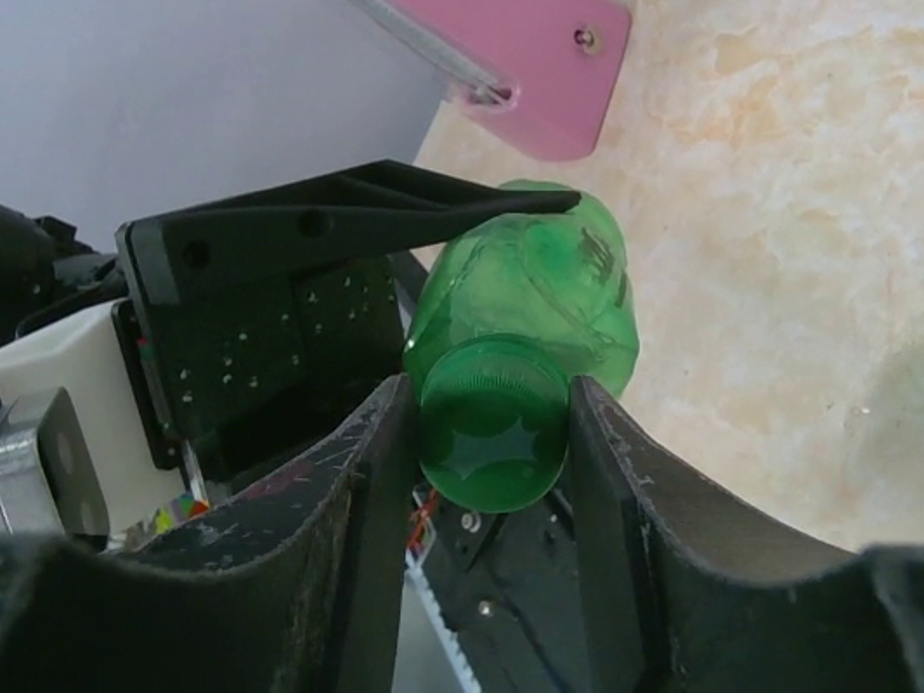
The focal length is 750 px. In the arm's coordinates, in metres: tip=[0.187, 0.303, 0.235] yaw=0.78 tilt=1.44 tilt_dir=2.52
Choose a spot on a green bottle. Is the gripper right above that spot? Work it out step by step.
Green bottle: pixel (526, 310)
Where the gripper would land: (493, 385)
Offset right in the image ≈ -0.006 m, ignoring height (the point only appears right of the landing spot because of the viewpoint)
Offset up in the image ≈ 0.023 m
Image right, in the arm's axes = (cos(yaw), sin(yaw)) = (cos(0.78), sin(0.78)) = (0.711, 0.703)
Image up, in the arm's axes = (-sin(yaw), cos(yaw)) = (-0.703, 0.711)
Move = offset right × image right + offset up × image up = -0.006 × (0.711, 0.703) + 0.023 × (-0.703, 0.711) = (-0.020, 0.012) m
Goal = tip + move = (0.187, 0.303) + (-0.020, 0.012) = (0.167, 0.315) m
Length of the move = √((-0.020)² + 0.012²) = 0.023 m
Lined up (within 0.02 m)? 0.023 ≥ 0.02, so no
